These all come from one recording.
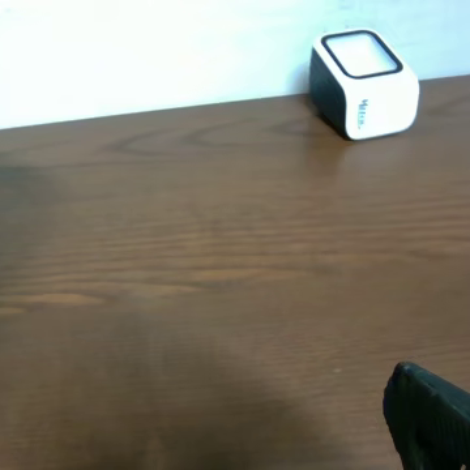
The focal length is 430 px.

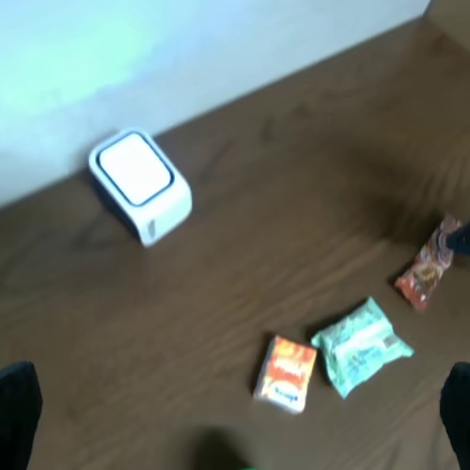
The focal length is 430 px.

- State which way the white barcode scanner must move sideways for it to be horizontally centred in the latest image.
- right
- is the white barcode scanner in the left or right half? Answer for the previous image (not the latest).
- right
